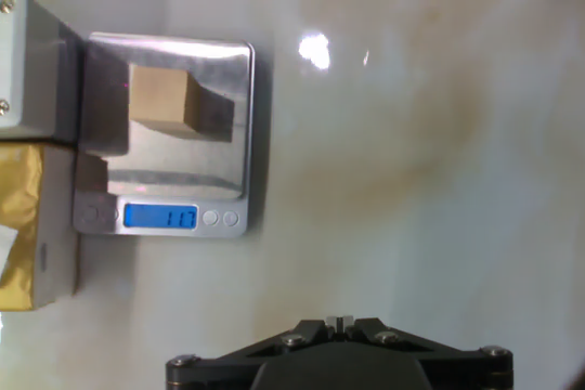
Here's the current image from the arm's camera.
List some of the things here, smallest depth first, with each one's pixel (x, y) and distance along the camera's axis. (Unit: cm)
brown wooden block: [166, 101]; 27.1 cm
silver digital scale: [132, 179]; 30.3 cm

